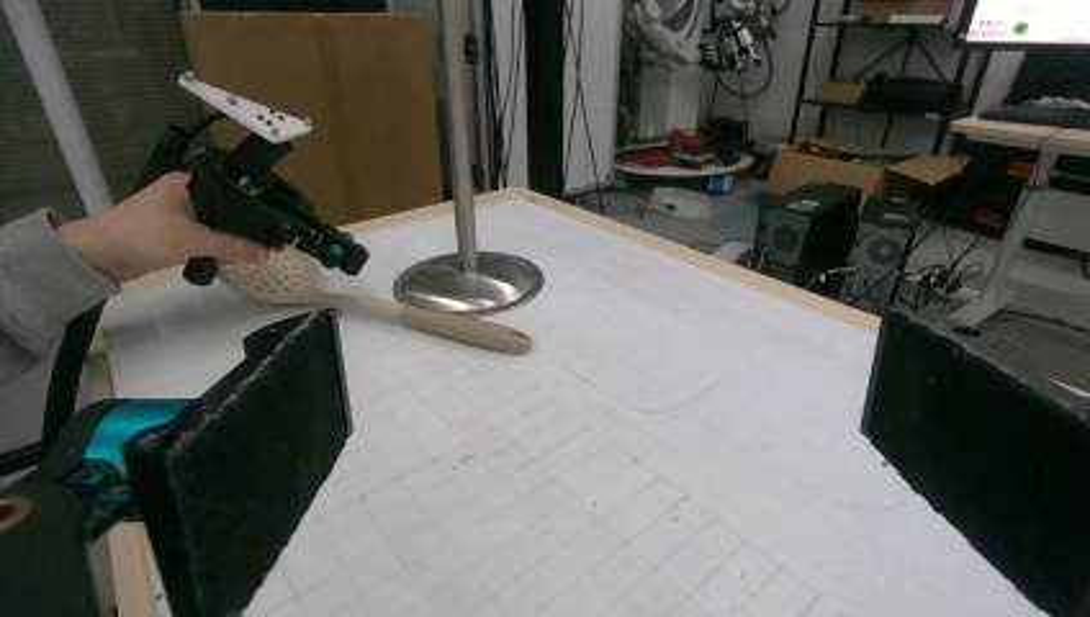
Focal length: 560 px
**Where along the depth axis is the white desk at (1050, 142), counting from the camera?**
Maybe 1.190 meters.

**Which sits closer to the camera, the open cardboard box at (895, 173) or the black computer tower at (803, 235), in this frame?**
The closer one is the black computer tower.

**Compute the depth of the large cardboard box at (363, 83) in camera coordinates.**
Around 1.859 meters.

